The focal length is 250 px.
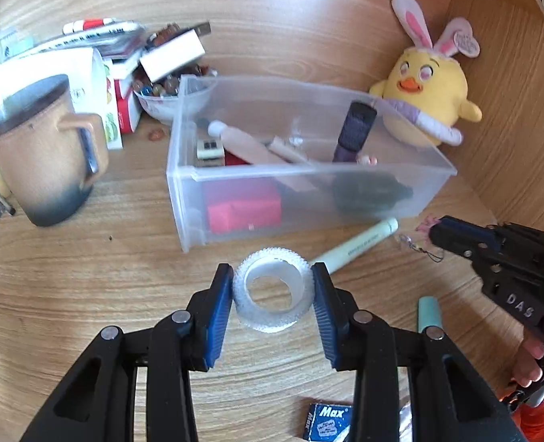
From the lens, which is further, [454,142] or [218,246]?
[454,142]

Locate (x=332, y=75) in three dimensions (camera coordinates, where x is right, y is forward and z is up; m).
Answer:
(0.104, 0.358, 0.248)

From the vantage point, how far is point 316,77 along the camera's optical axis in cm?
35.7

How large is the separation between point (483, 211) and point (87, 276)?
0.514m

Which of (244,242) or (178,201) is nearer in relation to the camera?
(178,201)

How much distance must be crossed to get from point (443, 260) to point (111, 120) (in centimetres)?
39.7

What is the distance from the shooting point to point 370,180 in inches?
6.69

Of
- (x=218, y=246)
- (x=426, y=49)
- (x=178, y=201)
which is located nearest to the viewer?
(x=178, y=201)

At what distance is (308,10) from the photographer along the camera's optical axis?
260 mm

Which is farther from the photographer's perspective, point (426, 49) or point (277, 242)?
point (426, 49)

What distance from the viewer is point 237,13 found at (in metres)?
0.248

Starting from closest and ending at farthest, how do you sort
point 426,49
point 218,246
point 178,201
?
point 178,201 < point 218,246 < point 426,49

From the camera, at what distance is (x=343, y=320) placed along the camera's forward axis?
7.8 centimetres

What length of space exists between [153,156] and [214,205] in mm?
146

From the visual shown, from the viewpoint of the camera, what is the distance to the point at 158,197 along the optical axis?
8.14 inches

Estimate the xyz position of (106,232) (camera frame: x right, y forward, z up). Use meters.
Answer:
(-0.139, 0.174, -0.011)

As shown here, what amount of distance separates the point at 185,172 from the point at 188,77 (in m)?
0.157

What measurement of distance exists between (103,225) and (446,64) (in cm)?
48.4

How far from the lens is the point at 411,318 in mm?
170

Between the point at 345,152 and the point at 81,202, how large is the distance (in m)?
0.254

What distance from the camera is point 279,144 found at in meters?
0.217

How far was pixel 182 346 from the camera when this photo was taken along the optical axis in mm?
68

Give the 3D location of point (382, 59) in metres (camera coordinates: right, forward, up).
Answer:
(0.203, 0.344, 0.292)
